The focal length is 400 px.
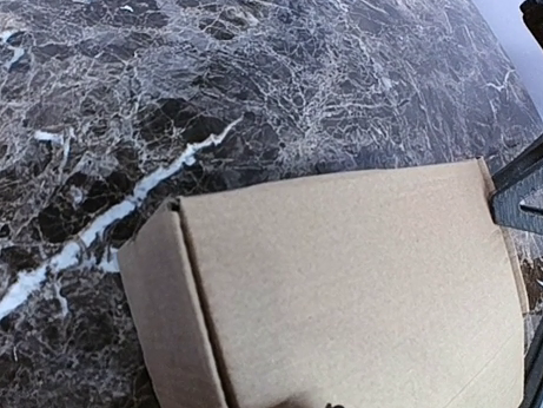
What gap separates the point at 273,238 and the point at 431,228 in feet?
0.249

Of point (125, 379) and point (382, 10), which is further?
point (382, 10)

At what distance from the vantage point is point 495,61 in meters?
0.474

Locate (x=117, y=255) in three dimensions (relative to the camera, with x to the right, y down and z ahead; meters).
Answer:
(-0.053, 0.018, 0.131)

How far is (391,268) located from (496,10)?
66.2 centimetres

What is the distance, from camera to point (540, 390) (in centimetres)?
28.0

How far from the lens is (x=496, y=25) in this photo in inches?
22.46

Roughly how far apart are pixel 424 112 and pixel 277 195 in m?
0.224

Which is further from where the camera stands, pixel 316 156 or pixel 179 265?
pixel 316 156

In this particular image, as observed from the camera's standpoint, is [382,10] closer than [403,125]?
No

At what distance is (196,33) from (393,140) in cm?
13.8

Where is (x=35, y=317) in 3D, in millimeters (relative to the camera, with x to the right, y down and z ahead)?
(-75, 37, 110)

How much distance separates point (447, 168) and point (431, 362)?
8.6cm

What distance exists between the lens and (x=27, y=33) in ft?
0.453

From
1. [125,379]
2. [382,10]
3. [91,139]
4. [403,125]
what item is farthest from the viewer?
[382,10]

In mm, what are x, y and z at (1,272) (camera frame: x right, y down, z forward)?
(-86, 22, 108)

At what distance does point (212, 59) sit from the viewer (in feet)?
0.618

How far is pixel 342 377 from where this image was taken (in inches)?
4.04

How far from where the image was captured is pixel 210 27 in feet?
0.641

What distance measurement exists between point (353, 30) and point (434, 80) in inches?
3.73

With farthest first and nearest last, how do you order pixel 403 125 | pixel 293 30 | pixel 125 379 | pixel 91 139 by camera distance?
pixel 403 125 → pixel 293 30 → pixel 91 139 → pixel 125 379

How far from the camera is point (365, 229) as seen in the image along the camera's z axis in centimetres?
12.5

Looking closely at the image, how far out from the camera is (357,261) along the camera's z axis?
0.119m
